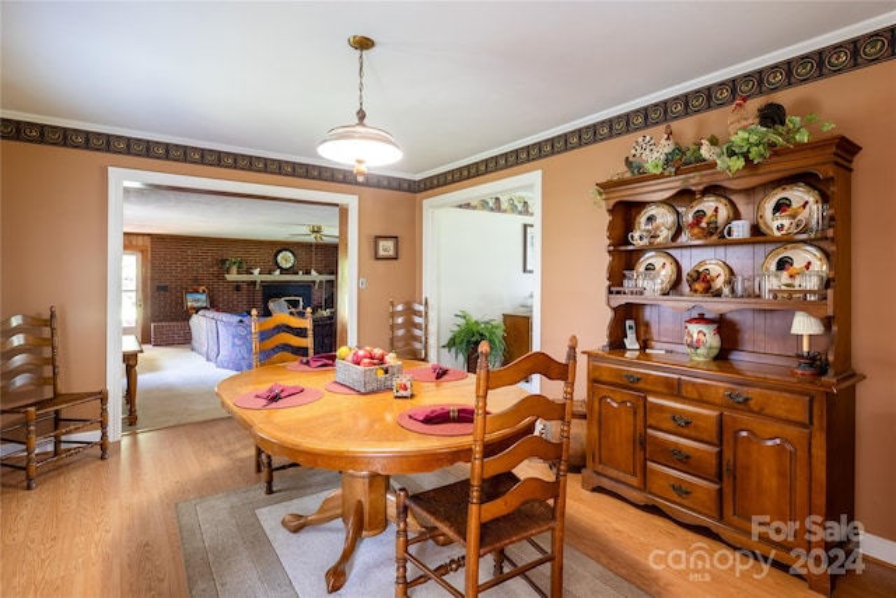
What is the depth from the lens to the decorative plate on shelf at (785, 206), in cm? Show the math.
Edges: (757, 209), (820, 209)
Real size parallel to the image plane ≈ 30.4 cm
Size in the image = 820 - 757 = 63 px
Focal length ≈ 450 px
Depth = focal length * real size / size in the image = 450 * 30.4 / 63 = 217.1 cm
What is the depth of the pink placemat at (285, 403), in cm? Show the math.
Edges: (233, 403), (323, 395)
Real size parallel to the image plane ≈ 38.0 cm
Size in the image = sqrt((323 - 233)^2 + (403 - 395)^2) = 90 px
Depth = focal length * real size / size in the image = 450 * 38.0 / 90 = 190.0 cm
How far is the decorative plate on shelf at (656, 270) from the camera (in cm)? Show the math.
Edges: (634, 272), (679, 272)
Real size parallel to the image plane ≈ 27.2 cm
Size in the image = 679 - 634 = 45 px
Depth = focal length * real size / size in the image = 450 * 27.2 / 45 = 272.0 cm
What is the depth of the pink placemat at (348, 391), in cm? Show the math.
Edges: (328, 383), (388, 391)
Real size parallel to the image plane ≈ 28.4 cm
Size in the image = sqrt((388 - 328)^2 + (391 - 383)^2) = 61 px
Depth = focal length * real size / size in the image = 450 * 28.4 / 61 = 209.5 cm
